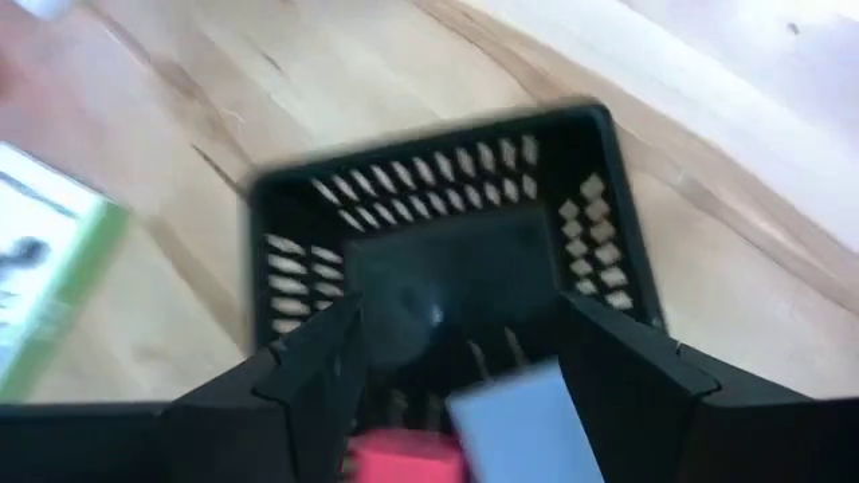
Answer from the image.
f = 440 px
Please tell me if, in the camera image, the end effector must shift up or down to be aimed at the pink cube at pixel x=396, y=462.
down
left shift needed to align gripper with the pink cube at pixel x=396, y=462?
yes
